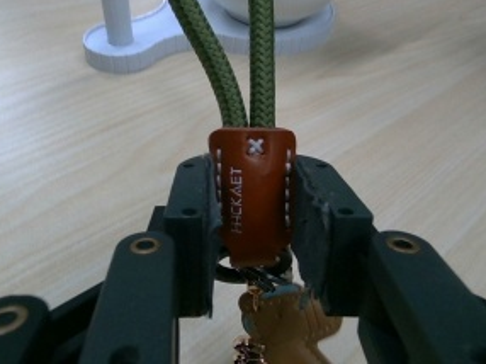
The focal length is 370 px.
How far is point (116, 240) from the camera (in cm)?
18.2
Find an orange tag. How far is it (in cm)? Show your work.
Location: (252, 153)
Edges: (252, 128), (252, 266)
Apparent size = 266 - 128 = 138 px
Physical size ~ 3.3 cm
Depth = focal length * physical size / apparent size = 370 * 3.3 / 138 = 8.8 cm
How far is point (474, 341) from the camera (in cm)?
4.8
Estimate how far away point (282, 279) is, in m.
0.092
